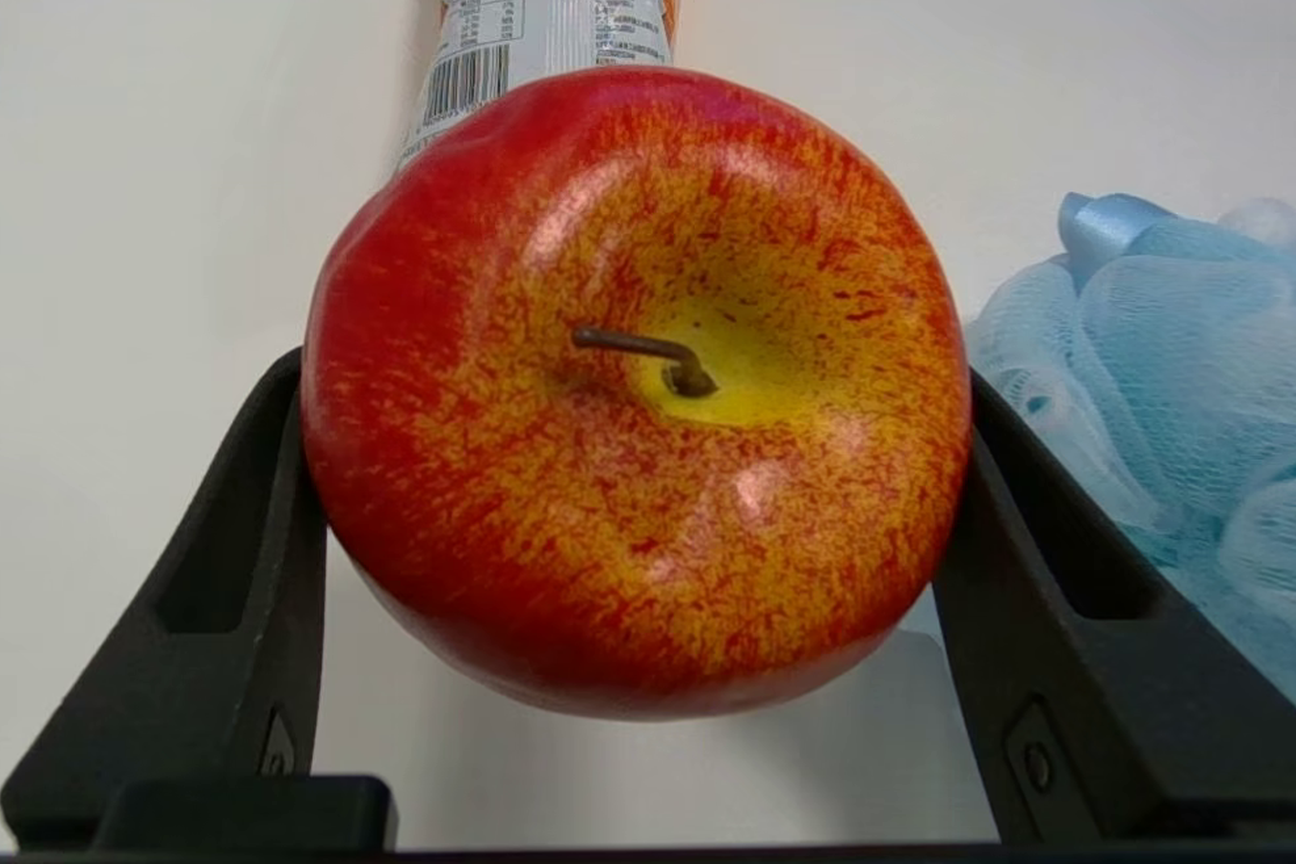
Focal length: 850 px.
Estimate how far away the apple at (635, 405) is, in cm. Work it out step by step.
Physical span ≈ 6.7 cm
Edges: (635, 66), (635, 709)
Apparent span = 709 - 66 = 643 px
Depth = focal length × physical span / apparent span = 850 × 6.7 / 643 = 8.9 cm
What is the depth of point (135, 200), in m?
0.277
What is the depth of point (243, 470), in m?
0.094
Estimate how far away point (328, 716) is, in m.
0.212
